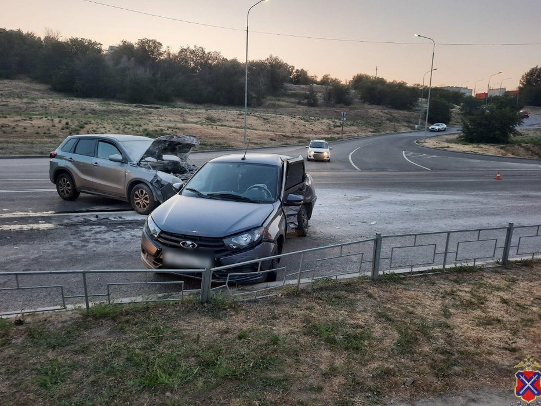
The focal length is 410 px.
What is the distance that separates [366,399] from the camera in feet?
9.81

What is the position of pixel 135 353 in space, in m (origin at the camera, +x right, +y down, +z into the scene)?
(-1.10, 1.22, 3.33)

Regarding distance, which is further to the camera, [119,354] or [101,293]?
[101,293]

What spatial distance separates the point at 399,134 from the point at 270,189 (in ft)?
212

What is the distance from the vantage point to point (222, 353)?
3.42 meters

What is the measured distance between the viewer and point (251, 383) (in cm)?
307

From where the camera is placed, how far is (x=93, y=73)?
234 ft

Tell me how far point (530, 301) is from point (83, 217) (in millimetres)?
8109

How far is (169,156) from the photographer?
34.2 ft

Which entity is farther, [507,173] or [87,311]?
[507,173]

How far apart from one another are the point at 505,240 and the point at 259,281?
12.4 feet

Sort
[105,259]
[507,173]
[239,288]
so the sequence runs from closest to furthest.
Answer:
1. [239,288]
2. [105,259]
3. [507,173]

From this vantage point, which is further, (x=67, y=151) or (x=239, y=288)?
(x=67, y=151)

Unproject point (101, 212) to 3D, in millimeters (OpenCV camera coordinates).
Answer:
(-3788, 214, 9196)

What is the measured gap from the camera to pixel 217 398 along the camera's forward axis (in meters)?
2.89

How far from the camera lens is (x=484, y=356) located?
3.63 m

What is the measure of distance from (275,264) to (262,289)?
536mm

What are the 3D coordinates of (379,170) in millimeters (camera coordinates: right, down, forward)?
(5820, -1719, 21909)

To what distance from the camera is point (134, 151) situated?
9.58m

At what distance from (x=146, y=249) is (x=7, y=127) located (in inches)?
1139

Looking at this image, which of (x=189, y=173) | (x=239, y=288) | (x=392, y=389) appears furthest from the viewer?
(x=189, y=173)

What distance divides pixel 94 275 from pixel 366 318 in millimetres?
3540

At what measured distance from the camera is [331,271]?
19.4 feet
